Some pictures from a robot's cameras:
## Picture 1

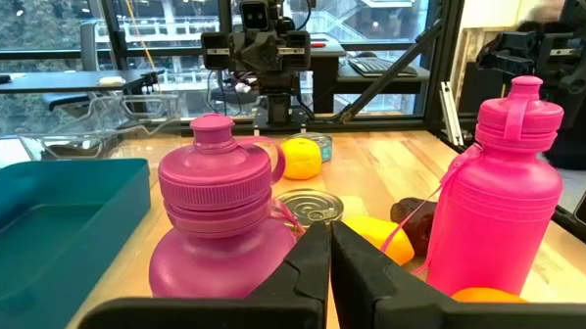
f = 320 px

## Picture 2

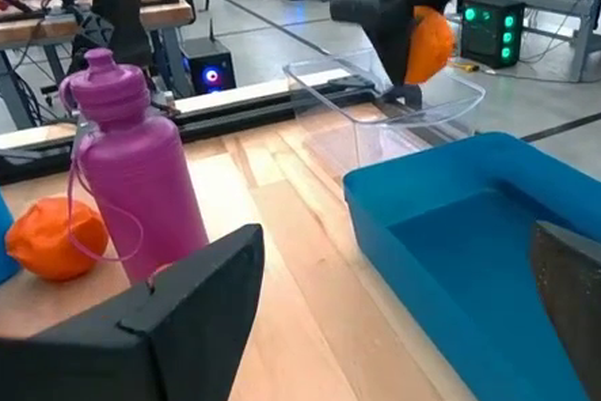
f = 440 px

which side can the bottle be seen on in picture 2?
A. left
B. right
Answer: A. left
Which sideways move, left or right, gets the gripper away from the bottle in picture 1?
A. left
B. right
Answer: A. left
